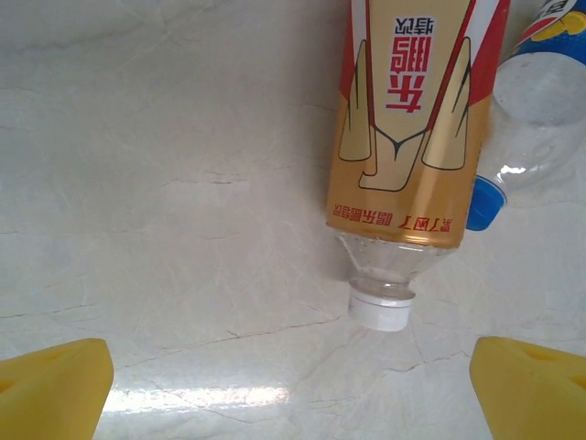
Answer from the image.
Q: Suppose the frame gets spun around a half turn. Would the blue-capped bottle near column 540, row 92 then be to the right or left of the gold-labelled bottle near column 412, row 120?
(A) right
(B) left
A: (B)
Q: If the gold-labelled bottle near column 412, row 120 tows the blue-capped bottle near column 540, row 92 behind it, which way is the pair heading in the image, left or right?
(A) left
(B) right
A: (A)
